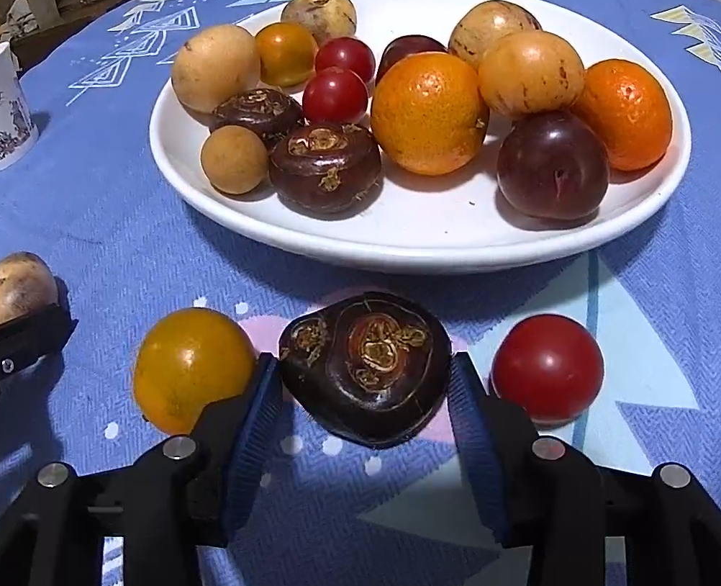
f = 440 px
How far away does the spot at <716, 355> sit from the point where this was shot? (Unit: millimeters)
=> Its depth is about 119 millimeters.
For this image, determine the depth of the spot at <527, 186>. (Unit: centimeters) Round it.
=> The spot at <527, 186> sits about 13 centimeters away.
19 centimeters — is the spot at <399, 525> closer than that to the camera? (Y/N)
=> Y
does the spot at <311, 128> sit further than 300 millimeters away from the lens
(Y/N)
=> N
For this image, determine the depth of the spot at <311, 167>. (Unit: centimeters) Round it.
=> Roughly 15 centimeters.
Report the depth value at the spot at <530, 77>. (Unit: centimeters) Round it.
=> Estimated at 12 centimeters.
